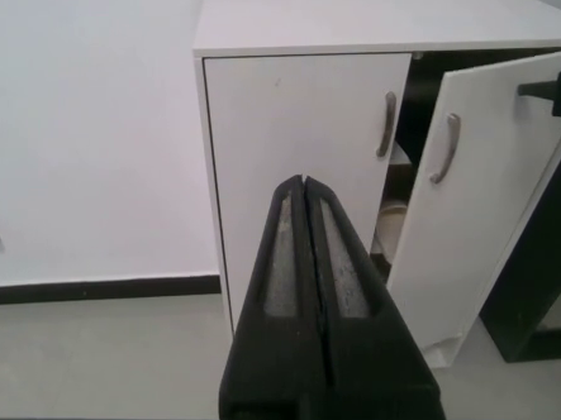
Question: please estimate depth for the point at (134,27)
Report lengths in inches.
Answer: 26.5

Question: depth from camera for the cabinet @ (308,153)
Report lengths in inches.
Answer: 21.1

Question: Which lies at the greater depth: the point at (169,60) or the point at (512,270)?
Answer: point at (512,270)

Question: Need to know if the point at (163,75) is further from the camera than the point at (171,287).
Answer: No.

Question: Estimate how far from the lens the point at (491,276) is. Report lengths in inches.
Answer: 29.6

Question: Give me the direct distance from the point at (171,287) to the cabinet @ (308,153). Report lengths in inches.
Answer: 26.9

